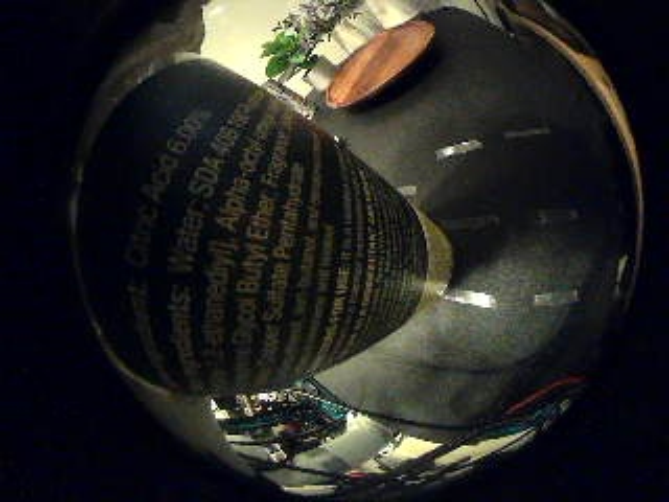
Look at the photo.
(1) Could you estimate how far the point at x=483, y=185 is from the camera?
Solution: 0.112 m
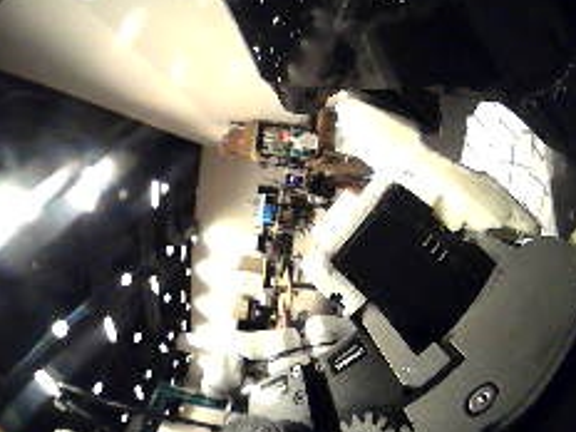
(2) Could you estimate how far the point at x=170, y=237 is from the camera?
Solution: 4.701 m
